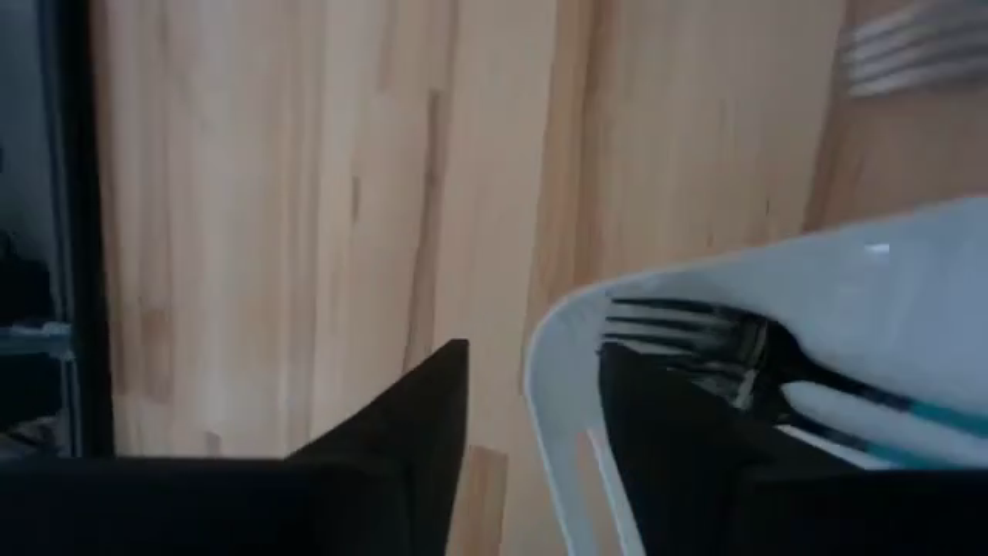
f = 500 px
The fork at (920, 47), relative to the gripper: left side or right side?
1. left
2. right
2
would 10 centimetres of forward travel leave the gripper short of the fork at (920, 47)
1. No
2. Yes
1
